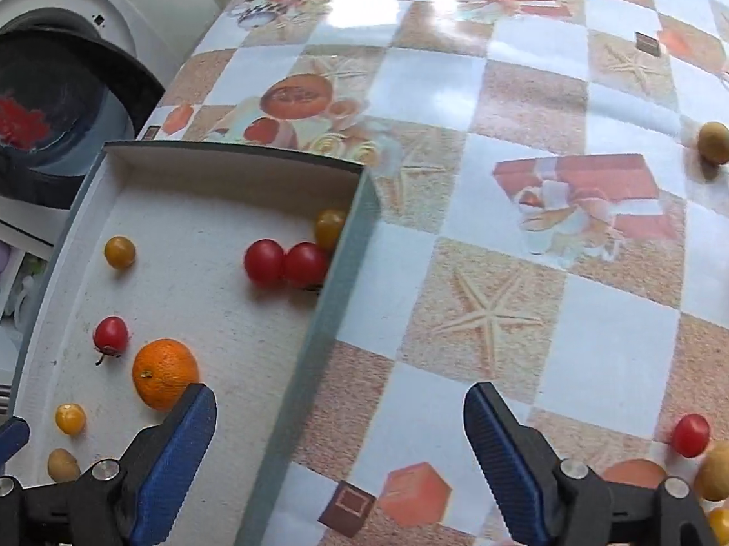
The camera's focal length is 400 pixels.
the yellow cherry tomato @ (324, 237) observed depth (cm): 18.5
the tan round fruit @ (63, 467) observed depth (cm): 19.4
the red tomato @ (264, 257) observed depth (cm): 18.9
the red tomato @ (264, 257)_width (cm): 2.1
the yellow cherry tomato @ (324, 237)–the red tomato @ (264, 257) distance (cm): 3.1
